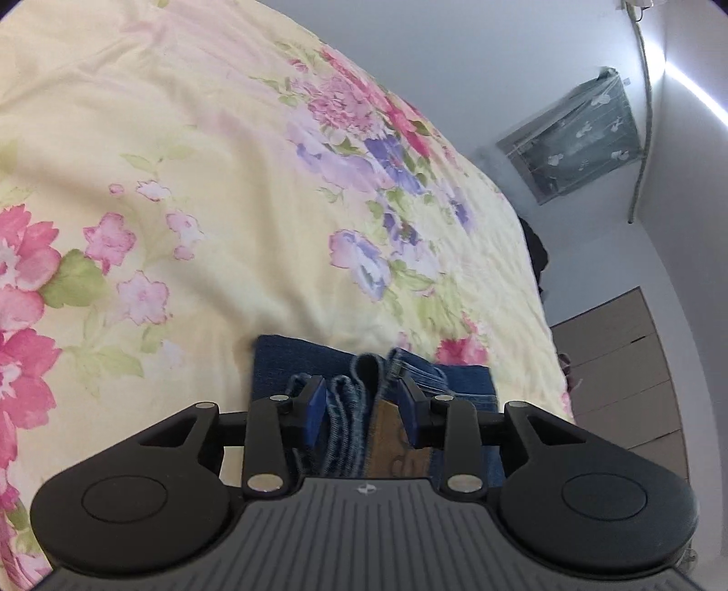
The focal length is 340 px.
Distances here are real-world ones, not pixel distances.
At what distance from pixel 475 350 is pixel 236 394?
0.946 feet

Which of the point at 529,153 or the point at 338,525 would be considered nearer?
the point at 338,525

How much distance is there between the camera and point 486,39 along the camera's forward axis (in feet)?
4.107

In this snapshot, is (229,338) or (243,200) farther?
(243,200)

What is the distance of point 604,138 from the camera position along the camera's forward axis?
174.6cm

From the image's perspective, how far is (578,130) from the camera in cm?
172.1

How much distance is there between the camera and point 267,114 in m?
0.283

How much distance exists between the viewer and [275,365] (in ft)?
0.643

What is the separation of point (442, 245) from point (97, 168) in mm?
390

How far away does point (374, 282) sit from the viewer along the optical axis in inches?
11.60

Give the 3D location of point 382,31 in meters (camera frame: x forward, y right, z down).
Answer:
(1.226, 0.083, -1.292)

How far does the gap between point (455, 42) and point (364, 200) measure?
62.67 inches

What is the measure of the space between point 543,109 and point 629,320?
187.1 cm

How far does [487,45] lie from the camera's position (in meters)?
1.286

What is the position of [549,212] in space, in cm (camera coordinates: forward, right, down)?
(242.4, 151.3, -75.5)

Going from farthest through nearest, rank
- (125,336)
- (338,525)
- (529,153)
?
1. (529,153)
2. (125,336)
3. (338,525)

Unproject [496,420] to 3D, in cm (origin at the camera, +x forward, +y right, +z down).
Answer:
(9.2, 3.9, 3.5)

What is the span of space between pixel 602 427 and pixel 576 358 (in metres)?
0.658

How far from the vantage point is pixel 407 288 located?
0.335 m

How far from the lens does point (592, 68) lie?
4.289 ft

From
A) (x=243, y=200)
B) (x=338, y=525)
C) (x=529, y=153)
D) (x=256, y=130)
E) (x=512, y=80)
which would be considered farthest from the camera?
(x=529, y=153)

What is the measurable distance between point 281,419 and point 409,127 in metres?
0.590

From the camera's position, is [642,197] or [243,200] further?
[642,197]
